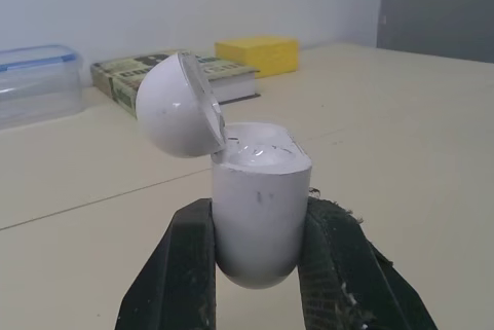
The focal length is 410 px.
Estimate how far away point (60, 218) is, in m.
0.277
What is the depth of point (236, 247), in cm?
8.1
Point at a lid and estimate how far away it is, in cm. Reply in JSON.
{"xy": [177, 108], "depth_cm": 7.4}
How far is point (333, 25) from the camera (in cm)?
83.0
